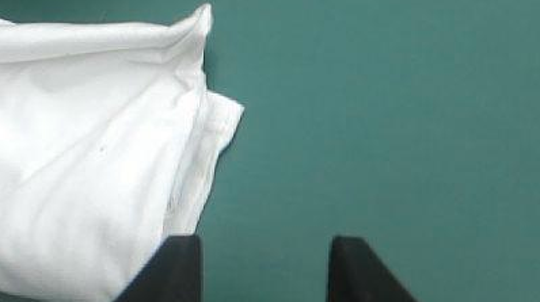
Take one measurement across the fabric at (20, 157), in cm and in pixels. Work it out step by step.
Physical size ≈ 14.9 cm
Edge pixels: (7, 292), (34, 23)
Size in pixels = sqrt((34 - 7)^2 + (292 - 23)^2) = 270 px
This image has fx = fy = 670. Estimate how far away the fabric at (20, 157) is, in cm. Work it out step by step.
Depth = focal length * physical size / size in pixels = 670 * 14.9 / 270 = 37.0 cm
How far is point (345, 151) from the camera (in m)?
0.377
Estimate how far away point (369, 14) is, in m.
0.405
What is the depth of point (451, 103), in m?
0.390
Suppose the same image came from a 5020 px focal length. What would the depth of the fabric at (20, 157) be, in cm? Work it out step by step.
Depth = focal length * physical size / size in pixels = 5020 * 14.9 / 270 = 277.0 cm
